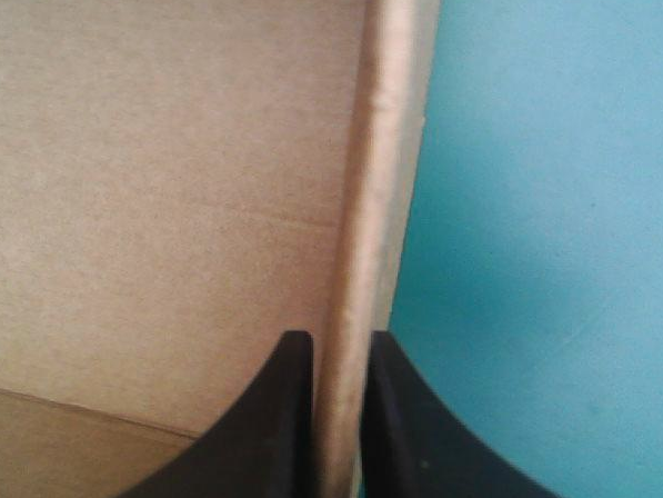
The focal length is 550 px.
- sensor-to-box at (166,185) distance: 18 centimetres.
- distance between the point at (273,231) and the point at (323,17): 7 centimetres.
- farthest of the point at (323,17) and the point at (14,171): The point at (14,171).
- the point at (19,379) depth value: 20 centimetres.
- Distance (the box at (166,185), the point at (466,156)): 10 centimetres.
